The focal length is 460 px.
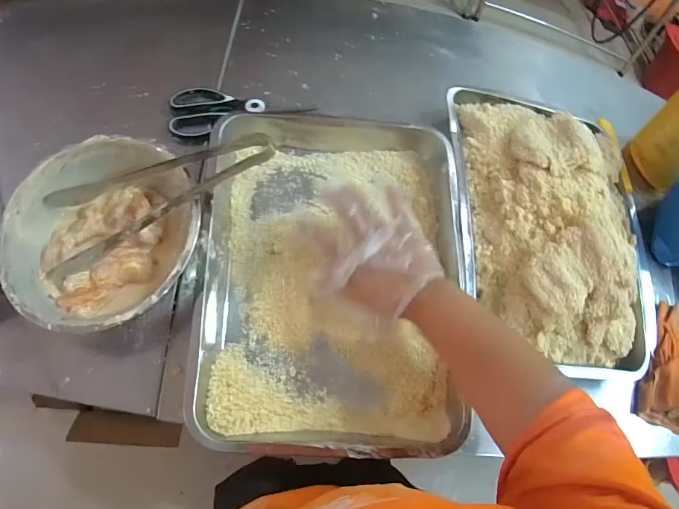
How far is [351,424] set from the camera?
44.7 centimetres

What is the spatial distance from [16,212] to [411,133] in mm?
487

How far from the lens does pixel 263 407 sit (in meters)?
0.437

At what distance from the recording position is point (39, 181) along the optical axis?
44.6cm

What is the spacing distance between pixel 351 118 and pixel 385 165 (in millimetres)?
73

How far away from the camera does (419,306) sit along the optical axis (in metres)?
0.413

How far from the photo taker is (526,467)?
0.292 m

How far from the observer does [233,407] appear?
0.423 metres

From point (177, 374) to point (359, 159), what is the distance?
0.340 meters

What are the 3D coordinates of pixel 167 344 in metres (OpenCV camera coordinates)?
(-0.182, 0.094, 0.455)

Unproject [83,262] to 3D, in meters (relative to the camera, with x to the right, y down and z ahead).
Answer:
(-0.267, 0.002, 0.429)

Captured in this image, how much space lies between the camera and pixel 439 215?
542mm

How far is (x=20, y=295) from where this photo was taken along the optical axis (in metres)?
0.391

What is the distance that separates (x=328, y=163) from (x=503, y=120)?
0.242 meters

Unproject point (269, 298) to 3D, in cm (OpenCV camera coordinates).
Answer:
(-7.4, 4.7, 47.9)

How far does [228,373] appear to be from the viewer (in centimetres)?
44.3
